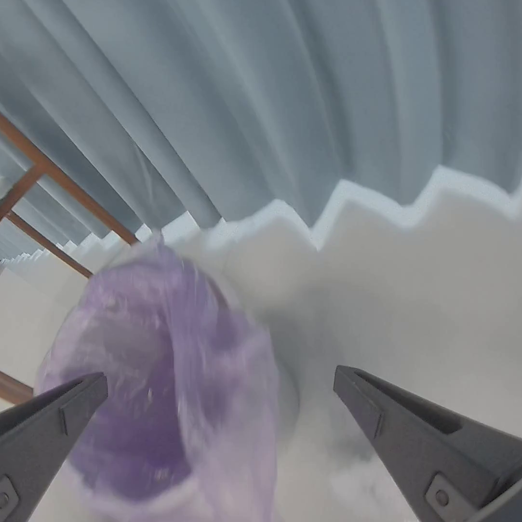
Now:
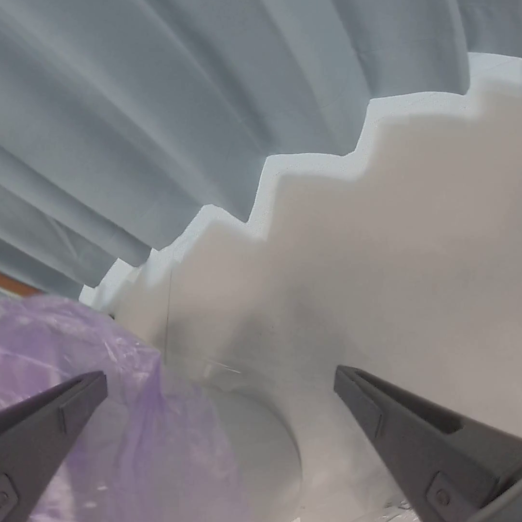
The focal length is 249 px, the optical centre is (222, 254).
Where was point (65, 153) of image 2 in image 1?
[189, 122]
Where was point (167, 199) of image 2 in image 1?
[252, 186]
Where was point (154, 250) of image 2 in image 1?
[223, 220]
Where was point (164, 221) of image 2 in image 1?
[243, 202]
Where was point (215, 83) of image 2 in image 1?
[327, 112]
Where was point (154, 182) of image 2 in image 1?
[248, 169]
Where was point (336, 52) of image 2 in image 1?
[428, 129]
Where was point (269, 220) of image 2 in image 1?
[328, 233]
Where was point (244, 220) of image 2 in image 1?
[309, 226]
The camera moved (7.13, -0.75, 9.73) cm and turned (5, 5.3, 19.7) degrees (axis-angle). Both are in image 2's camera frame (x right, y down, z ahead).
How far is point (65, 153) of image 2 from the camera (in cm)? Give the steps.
In image 1: (189, 122)
Lens distortion: too large to triangulate
Depth ≈ 32.4 cm
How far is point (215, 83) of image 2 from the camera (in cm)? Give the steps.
In image 1: (327, 112)
Lens distortion: too large to triangulate
Depth ≈ 32.6 cm
